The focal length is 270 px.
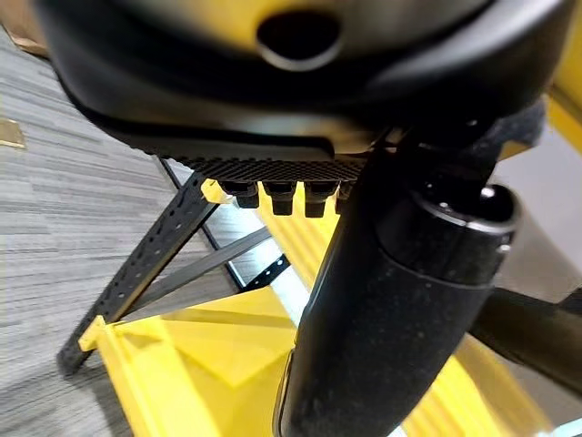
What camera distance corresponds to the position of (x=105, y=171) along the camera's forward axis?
1002 mm

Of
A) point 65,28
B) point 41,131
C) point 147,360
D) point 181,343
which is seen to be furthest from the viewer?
point 41,131

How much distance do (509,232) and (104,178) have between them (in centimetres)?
119.1

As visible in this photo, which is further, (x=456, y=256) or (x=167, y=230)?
(x=167, y=230)

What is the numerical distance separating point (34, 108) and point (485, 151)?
4.477 ft

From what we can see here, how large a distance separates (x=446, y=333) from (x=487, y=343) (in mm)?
64

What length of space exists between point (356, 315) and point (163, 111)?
0.217ft

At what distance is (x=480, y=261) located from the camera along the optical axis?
0.206 feet

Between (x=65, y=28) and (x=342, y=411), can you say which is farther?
(x=342, y=411)

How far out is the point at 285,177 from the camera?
0.097 m

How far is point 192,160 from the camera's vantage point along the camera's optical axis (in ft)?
0.257

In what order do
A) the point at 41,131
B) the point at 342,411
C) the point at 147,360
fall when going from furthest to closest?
the point at 41,131 → the point at 147,360 → the point at 342,411

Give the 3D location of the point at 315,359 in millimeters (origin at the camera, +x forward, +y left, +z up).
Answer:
(88, -3, -41)

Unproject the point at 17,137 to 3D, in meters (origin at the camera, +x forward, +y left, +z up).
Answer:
(0.817, 0.863, 0.277)

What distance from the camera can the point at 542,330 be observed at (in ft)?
0.328

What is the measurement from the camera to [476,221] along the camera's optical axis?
2.40 inches

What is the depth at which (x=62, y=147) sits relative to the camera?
92.3cm

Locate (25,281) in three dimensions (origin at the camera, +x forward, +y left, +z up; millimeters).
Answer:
(602, 614, -116)

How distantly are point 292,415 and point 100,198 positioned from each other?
3.457 feet

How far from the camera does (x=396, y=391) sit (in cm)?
8.1

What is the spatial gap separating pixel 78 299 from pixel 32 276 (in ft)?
0.348

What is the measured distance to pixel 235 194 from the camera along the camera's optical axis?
0.134 m
